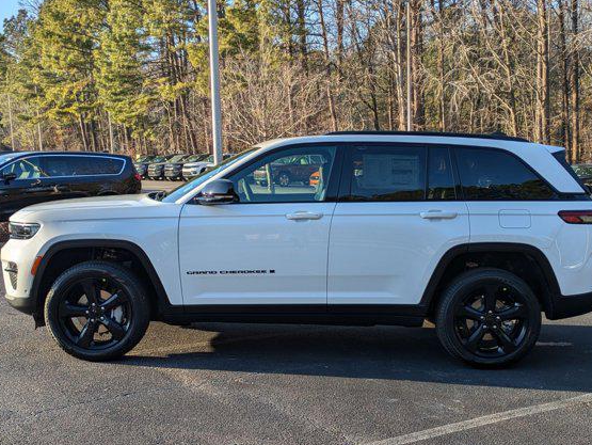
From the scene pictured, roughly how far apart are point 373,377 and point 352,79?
130 ft

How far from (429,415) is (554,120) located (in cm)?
4112

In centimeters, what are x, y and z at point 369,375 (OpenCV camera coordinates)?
(58, 120, 498)

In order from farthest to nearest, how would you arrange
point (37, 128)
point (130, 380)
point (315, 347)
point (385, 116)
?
point (37, 128)
point (385, 116)
point (315, 347)
point (130, 380)

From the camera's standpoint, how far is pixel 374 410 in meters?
4.25

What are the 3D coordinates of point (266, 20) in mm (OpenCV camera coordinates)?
(-1610, -10857, 34251)

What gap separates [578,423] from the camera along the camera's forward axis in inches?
160

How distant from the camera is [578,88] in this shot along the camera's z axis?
42.5 meters

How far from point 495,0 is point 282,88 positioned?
11756 mm

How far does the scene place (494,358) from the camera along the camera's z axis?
5133 mm

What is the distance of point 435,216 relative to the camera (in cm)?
499

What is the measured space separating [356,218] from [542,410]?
1904mm

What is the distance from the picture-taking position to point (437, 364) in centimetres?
528

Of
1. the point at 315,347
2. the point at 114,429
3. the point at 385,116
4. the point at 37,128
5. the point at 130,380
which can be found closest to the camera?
the point at 114,429

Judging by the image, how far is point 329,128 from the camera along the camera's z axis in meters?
37.1

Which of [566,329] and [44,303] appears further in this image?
[566,329]

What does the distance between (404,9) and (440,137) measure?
31279 millimetres

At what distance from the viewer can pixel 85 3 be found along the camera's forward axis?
166 feet

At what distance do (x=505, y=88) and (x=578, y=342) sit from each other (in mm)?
31358

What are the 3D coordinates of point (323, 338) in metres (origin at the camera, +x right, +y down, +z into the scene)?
(0.27, 1.12, 6.07)

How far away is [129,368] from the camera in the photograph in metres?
5.08

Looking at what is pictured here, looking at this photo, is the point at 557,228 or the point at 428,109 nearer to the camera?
the point at 557,228

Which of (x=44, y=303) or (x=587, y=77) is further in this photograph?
(x=587, y=77)
